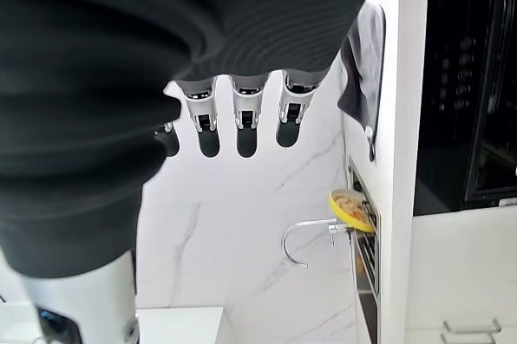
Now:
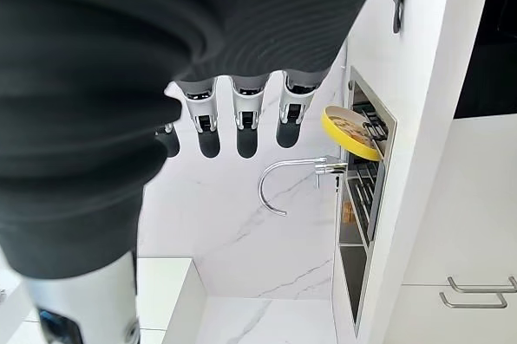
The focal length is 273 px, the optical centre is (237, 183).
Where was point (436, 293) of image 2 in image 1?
[437, 335]
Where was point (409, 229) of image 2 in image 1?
[401, 285]
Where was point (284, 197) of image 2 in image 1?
[304, 251]
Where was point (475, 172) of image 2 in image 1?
[442, 242]
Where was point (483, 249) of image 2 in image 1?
[465, 298]
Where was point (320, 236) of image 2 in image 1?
[339, 284]
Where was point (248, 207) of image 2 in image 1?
[272, 259]
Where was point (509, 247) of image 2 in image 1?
[485, 295]
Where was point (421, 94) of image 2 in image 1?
[388, 201]
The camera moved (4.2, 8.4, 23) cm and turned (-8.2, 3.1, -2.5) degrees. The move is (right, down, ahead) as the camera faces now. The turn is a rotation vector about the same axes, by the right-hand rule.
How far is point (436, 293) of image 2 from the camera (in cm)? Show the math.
Same point in image 1: (437, 335)
Lens distortion: small
Corrected for the turn = (437, 335) rotated by (8.2, -3.1, 2.5) degrees = (398, 290)
Parallax in x = 398 - 436 = -38 px
Pixels from centre = 398 - 237 = 161 px
Depth = (focal length * move right - pixels from centre * move ahead) / parallax = (273 * 4.2 - 161 * 23) / (-38) = (1146.6 - 3703) / (-38) = -2556.4 / (-38) = 67.3 cm
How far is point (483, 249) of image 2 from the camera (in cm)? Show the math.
Same point in image 1: (465, 298)
Lens distortion: small
Corrected for the turn = (465, 298) rotated by (8.2, -3.1, 2.5) degrees = (427, 259)
Parallax in x = 427 - 483 = -56 px
Pixels from centre = 427 - 237 = 190 px
Depth = (focal length * move right - pixels from centre * move ahead) / parallax = (273 * 4.2 - 190 * 23) / (-56) = (1146.6 - 4370) / (-56) = -3223.4 / (-56) = 57.6 cm
